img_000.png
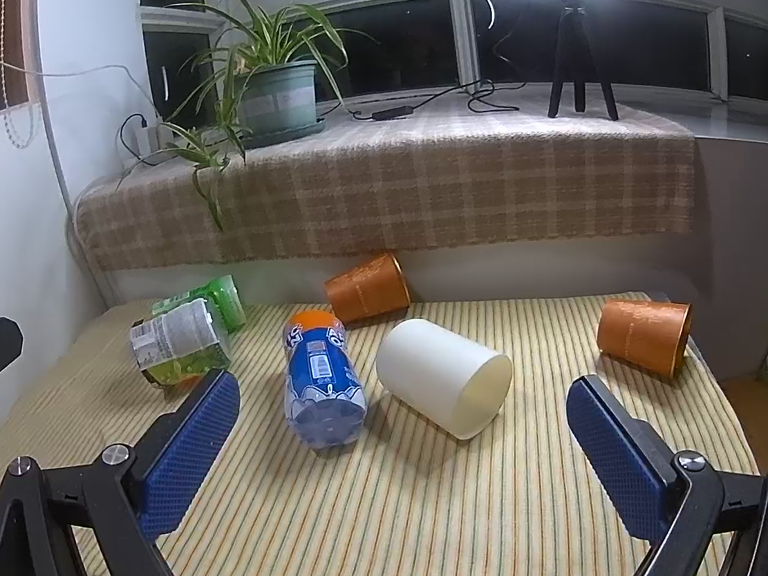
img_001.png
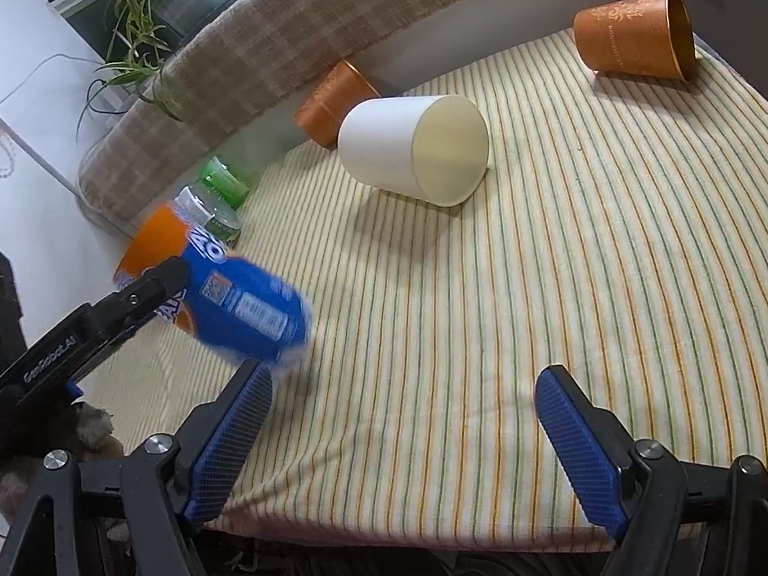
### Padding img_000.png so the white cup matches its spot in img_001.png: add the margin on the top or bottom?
Bottom.

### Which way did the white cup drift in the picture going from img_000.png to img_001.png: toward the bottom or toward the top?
Toward the top.

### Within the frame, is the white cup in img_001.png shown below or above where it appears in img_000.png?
Above.

